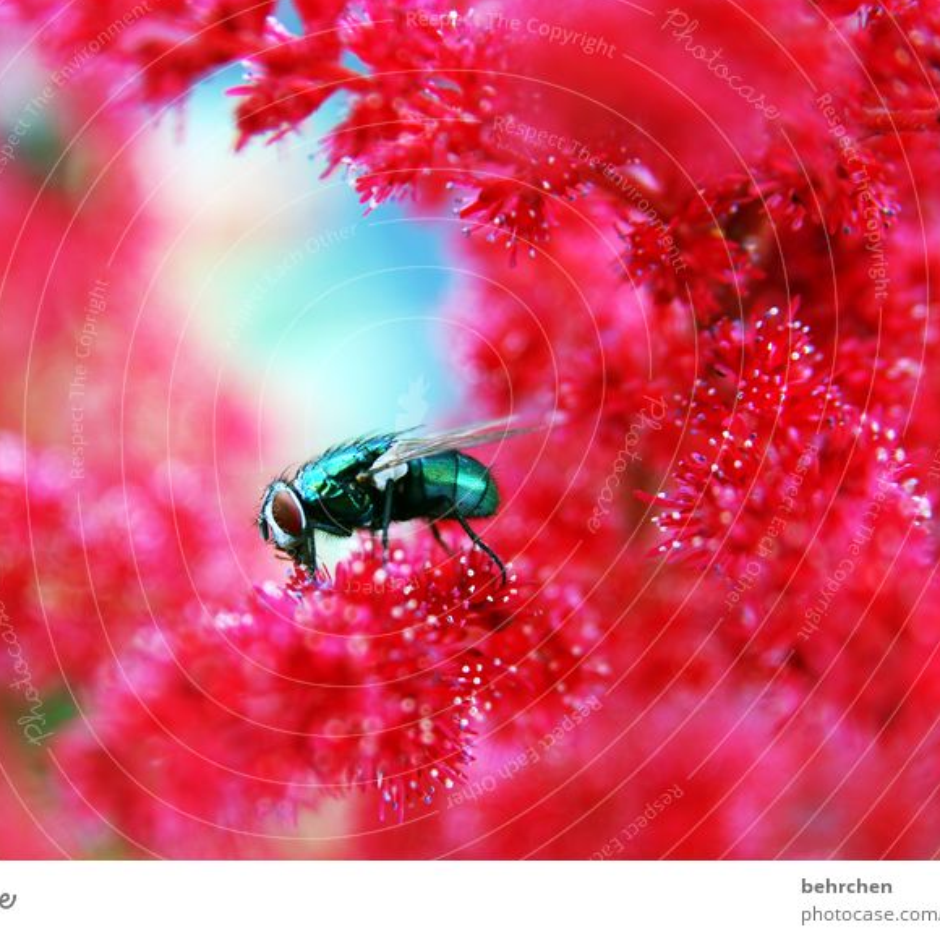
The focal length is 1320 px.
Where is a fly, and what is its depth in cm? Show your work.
Position in the image: (384, 490)
Opposite edges: (258, 519), (537, 428)
Apparent span = √((537 − 258)² + (519 − 428)²) = 293 px
Real span ≈ 1.1 cm
Distance = focal length × real span / apparent span = 1320 × 1.1 / 293 = 5.0 cm
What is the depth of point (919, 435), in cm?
5.4
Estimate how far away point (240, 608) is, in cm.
5.2
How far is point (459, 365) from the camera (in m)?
0.05
